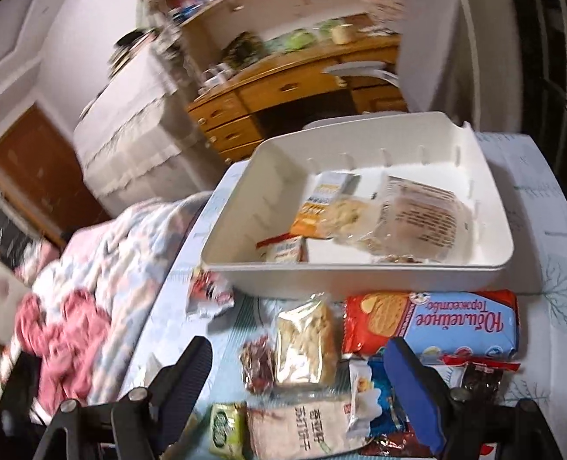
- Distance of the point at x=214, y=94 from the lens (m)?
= 1.183
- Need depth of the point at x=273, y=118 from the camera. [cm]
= 139.0
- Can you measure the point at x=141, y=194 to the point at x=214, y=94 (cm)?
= 105.4
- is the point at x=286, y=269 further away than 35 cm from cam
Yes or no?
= no
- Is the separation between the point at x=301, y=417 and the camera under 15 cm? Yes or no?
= no
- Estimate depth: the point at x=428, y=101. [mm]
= 504
